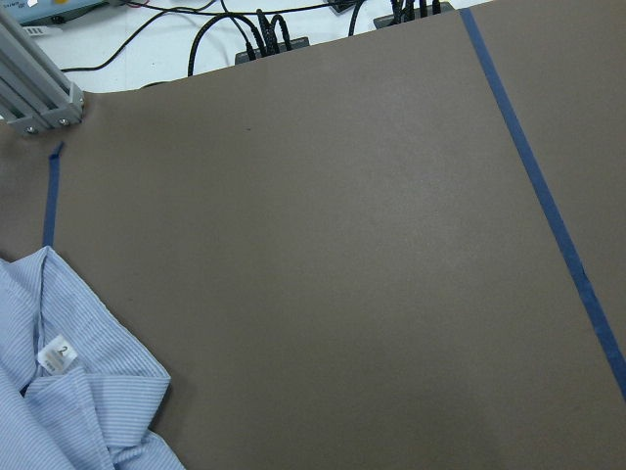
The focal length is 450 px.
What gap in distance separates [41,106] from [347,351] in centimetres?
34.4

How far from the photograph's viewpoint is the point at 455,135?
368 mm

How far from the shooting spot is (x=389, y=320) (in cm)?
31.5

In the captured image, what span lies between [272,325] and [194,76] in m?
0.259

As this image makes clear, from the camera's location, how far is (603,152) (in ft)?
1.124

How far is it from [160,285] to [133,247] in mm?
44

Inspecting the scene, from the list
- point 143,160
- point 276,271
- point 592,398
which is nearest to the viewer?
point 592,398

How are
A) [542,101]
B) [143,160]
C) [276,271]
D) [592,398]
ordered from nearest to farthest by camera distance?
[592,398], [276,271], [542,101], [143,160]

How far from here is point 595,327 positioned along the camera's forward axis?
29.4 centimetres

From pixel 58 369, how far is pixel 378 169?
0.289 metres

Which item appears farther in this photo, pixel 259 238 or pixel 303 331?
pixel 259 238

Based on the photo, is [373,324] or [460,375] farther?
[373,324]

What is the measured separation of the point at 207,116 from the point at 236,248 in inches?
5.43

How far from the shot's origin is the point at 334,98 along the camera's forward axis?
0.402 m

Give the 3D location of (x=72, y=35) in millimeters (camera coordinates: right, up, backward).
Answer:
(-349, 286, -652)

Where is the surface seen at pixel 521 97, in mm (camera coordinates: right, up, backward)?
(171, 112, -373)

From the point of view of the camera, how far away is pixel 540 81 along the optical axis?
377 mm

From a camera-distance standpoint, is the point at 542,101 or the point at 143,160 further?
the point at 143,160

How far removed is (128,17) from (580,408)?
2.317 feet

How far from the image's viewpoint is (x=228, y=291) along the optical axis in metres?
0.343

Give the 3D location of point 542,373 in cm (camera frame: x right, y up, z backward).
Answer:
(14.5, -8.9, -28.7)

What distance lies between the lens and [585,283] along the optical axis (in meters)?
0.306

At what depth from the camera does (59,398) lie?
0.324 meters
